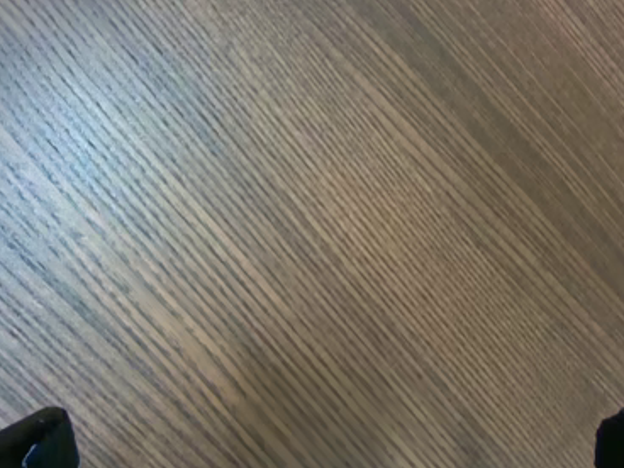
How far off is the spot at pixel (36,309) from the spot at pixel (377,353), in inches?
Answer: Approx. 3.9 inches
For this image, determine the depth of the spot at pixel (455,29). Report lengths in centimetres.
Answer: Approx. 19.8 centimetres
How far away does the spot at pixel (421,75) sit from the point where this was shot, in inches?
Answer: Approx. 7.5 inches
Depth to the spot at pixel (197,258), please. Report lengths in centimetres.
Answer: Approx. 16.3 centimetres
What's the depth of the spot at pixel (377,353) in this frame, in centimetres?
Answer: Approx. 17.2 centimetres
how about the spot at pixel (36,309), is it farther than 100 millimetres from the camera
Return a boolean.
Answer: True
